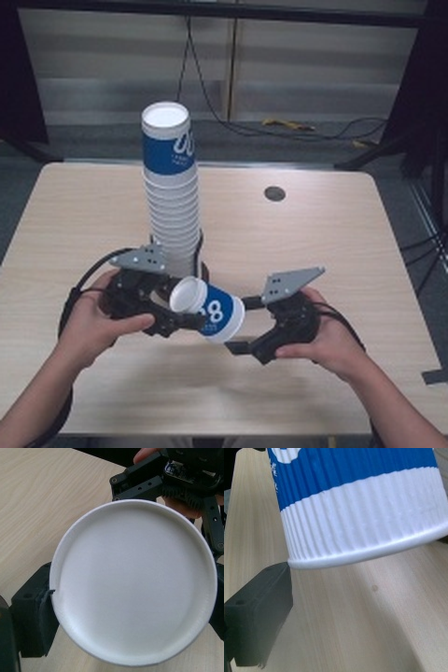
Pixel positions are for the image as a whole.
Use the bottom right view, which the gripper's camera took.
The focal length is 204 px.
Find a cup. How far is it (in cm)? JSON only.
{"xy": [356, 504], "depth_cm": 6.0}
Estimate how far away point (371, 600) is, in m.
0.175
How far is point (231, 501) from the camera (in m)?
0.297
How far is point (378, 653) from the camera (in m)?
0.149
